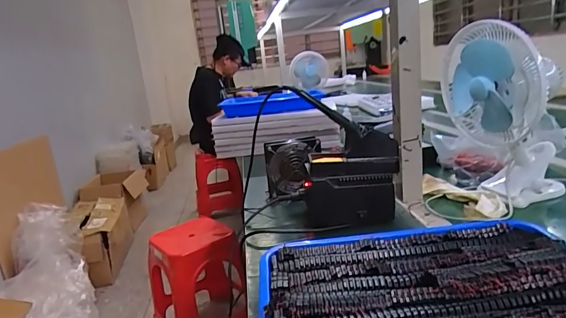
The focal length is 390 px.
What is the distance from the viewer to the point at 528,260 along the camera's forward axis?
1.285 feet

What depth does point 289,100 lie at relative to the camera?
52.02 inches

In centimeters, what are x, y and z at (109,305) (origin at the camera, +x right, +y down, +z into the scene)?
(-89.9, 76.2, 197.3)

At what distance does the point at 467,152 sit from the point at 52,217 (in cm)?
201.6

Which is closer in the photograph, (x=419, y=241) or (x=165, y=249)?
(x=419, y=241)

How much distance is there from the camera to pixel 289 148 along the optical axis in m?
0.83

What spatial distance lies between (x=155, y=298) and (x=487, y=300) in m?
1.58

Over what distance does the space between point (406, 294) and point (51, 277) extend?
5.789 ft

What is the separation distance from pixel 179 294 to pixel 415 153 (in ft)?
3.72

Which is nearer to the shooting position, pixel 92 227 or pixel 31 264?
pixel 31 264

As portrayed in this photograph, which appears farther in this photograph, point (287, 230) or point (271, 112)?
point (271, 112)

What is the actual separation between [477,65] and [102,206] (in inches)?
102.44

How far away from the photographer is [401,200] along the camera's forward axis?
758mm

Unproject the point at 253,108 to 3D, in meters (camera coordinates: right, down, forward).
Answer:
(-0.097, -0.169, 1.287)

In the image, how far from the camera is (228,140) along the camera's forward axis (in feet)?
4.43

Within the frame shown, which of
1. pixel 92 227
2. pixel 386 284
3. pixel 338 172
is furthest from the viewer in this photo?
pixel 92 227

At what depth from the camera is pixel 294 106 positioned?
136.1cm

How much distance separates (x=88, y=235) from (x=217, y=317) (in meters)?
0.94

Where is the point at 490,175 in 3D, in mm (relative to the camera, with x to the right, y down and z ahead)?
(418, 33, 790)

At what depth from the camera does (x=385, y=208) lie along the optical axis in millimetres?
654

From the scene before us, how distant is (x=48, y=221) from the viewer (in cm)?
197.5

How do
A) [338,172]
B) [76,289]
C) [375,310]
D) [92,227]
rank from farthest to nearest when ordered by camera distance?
1. [92,227]
2. [76,289]
3. [338,172]
4. [375,310]

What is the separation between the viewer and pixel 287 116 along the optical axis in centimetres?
129.7
